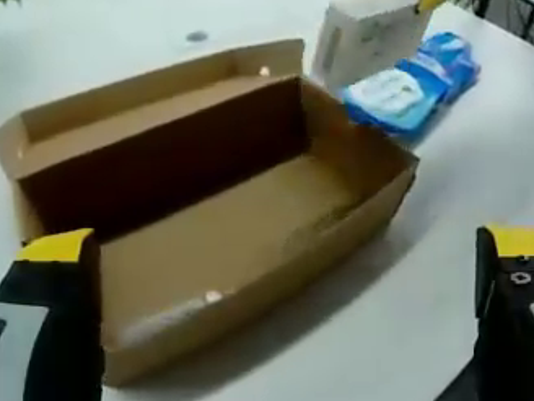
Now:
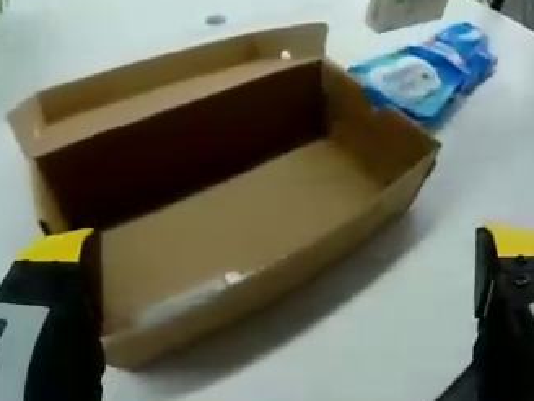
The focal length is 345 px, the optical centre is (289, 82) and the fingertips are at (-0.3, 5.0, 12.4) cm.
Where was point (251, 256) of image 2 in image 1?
[232, 274]
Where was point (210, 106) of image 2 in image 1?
[193, 124]
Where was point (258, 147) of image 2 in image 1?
[240, 164]
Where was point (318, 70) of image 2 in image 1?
[297, 87]
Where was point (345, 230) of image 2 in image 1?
[328, 244]
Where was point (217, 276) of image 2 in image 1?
[197, 295]
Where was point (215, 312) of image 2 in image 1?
[192, 332]
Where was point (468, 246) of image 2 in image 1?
[451, 258]
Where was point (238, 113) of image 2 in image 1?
[218, 131]
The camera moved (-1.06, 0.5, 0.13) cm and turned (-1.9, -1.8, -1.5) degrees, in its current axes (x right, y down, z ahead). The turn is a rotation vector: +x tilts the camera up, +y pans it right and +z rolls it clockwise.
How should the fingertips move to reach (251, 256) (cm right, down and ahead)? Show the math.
In image 1: (232, 274)
Lens distortion: too large to triangulate
Estimated depth ≈ 25.5 cm
Right of the camera ≈ -3.1 cm
Down from the camera ≈ 14.2 cm
From the fingertips = (right, down, depth) − fingertips = (-3.1, 14.2, 25.5) − (-0.3, 5.0, 12.4) = (-2.8, 9.2, 13.1) cm
If I closed now, would that point be between the fingertips? no
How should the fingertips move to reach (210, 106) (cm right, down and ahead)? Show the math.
In image 1: (193, 124)
Lens distortion: too large to triangulate
Estimated depth ≈ 29.2 cm
Right of the camera = (x − centre x) × depth / focal length = (210 − 289) × 29.2 / 345 = -6.7 cm
Down from the camera = (y − centre y) × depth / focal length = (106 − 82) × 29.2 / 345 = 2.0 cm
From the fingertips = (right, down, depth) − fingertips = (-6.7, 2.0, 29.2) − (-0.3, 5.0, 12.4) = (-6.4, -3.0, 16.8) cm
If I closed now, would that point be between the fingertips? no
